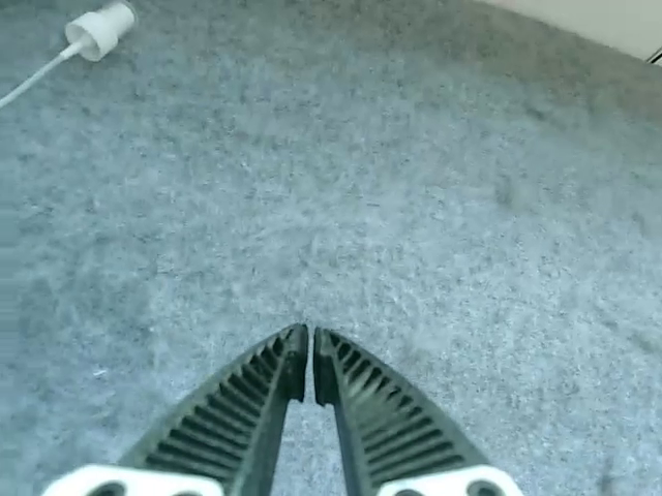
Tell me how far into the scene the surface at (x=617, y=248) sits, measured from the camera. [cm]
34.4 cm
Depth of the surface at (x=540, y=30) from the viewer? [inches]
17.3 in
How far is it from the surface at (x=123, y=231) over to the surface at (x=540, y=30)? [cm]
41.0 cm
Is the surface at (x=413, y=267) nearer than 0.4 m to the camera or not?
Yes
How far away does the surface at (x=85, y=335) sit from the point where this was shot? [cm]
21.6 cm
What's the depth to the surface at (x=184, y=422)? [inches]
3.3 in
